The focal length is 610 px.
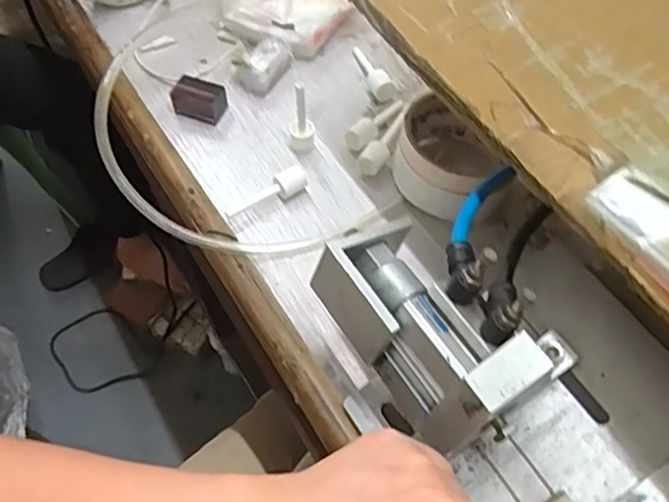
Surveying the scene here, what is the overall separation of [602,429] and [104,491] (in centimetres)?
24.4

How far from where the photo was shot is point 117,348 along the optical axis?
3.794 ft

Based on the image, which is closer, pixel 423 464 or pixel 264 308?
pixel 423 464

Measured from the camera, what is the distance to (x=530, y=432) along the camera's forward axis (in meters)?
0.327

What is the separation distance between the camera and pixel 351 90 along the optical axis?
515mm

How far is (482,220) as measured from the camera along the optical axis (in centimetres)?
44.5

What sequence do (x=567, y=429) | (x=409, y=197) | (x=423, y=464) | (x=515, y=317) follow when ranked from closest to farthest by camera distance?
(x=423, y=464) → (x=515, y=317) → (x=567, y=429) → (x=409, y=197)

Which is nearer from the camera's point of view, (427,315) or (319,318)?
(427,315)

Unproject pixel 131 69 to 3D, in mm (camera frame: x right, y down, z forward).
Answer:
(-170, -152, 507)

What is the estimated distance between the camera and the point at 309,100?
508mm

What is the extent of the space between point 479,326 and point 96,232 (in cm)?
105.1

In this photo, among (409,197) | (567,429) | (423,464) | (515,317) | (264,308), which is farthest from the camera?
(409,197)

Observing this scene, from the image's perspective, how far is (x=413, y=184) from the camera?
0.448 m

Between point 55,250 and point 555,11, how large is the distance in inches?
44.26

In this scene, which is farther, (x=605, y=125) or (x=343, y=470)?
(x=605, y=125)

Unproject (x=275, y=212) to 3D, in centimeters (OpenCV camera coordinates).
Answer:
(-4.3, -2.8, 44.9)

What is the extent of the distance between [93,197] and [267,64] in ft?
2.521

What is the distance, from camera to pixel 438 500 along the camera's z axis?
223mm

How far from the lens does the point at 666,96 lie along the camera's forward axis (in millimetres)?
312

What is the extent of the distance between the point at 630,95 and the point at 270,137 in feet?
0.888

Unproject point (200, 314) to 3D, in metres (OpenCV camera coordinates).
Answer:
(-0.250, 0.118, 1.130)

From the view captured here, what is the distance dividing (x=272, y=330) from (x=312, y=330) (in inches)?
1.14

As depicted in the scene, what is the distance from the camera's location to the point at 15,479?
25.6cm
